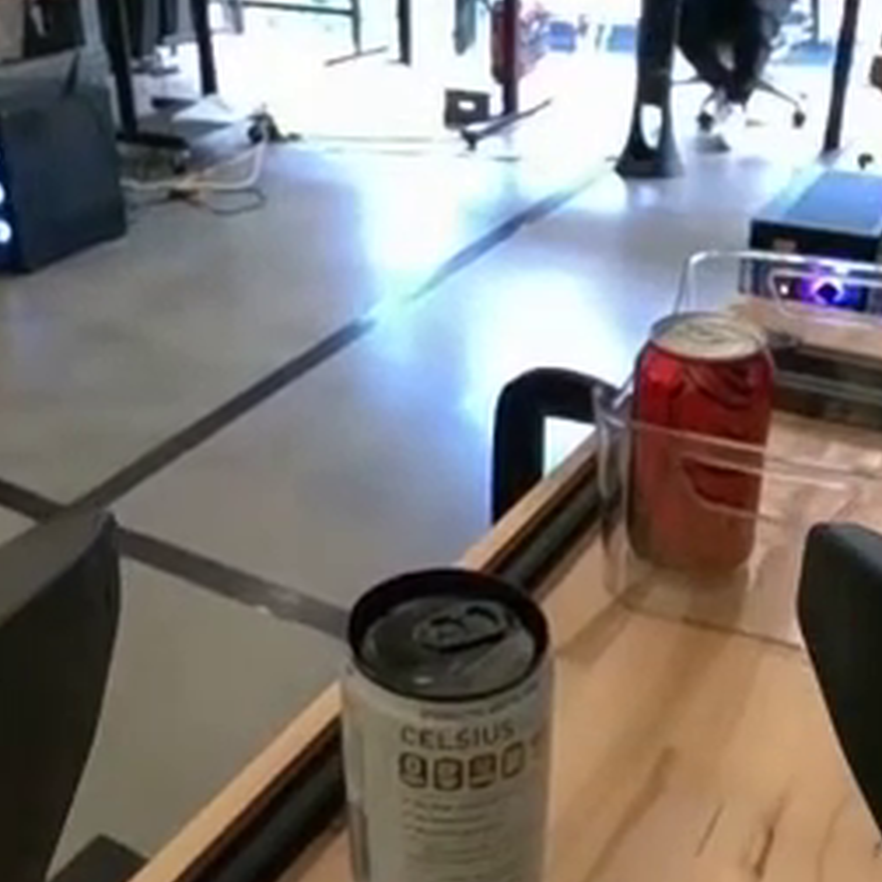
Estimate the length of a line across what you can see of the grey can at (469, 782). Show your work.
Actual size ≈ 5.4 cm
Opposite edges: (344, 782), (547, 782)
Size in pixels = 547 - 344 = 203 px
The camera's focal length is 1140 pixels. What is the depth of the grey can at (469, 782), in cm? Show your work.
Depth = focal length × actual size / size in pixels = 1140 × 5.4 / 203 = 30.3 cm
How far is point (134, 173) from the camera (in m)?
4.185
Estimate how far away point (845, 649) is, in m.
0.099
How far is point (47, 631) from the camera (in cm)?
8.7
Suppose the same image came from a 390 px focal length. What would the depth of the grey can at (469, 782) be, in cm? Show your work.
Depth = focal length × actual size / size in pixels = 390 × 5.4 / 203 = 10.4 cm
